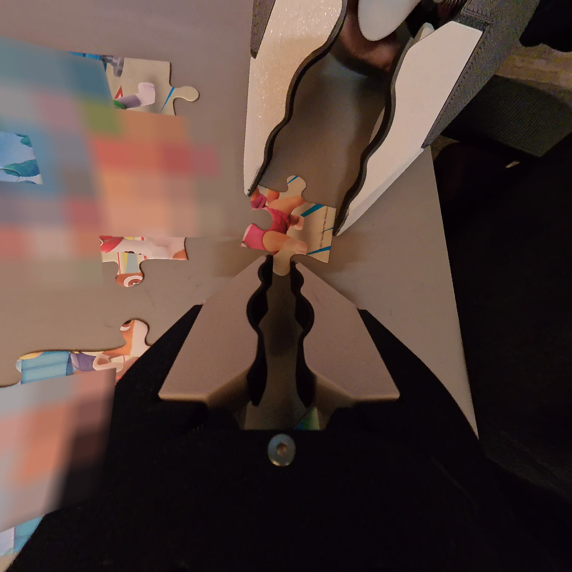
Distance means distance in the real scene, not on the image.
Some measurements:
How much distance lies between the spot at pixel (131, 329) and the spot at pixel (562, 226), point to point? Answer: About 251 millimetres
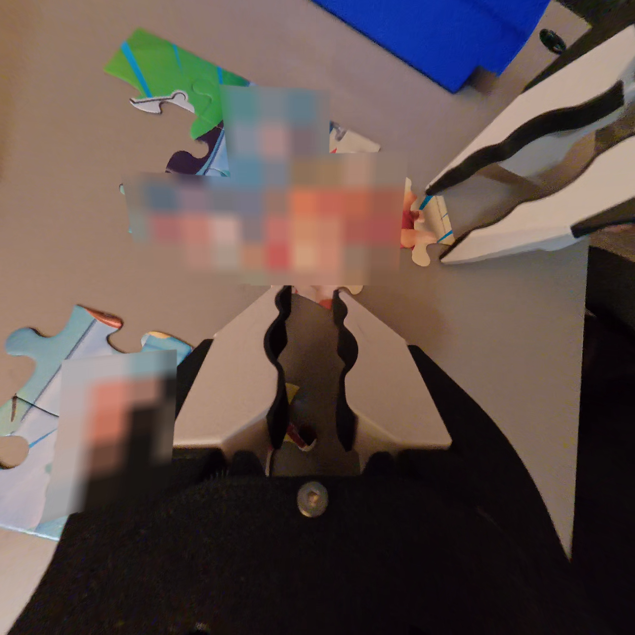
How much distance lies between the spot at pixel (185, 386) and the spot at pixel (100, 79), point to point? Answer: About 200 millimetres
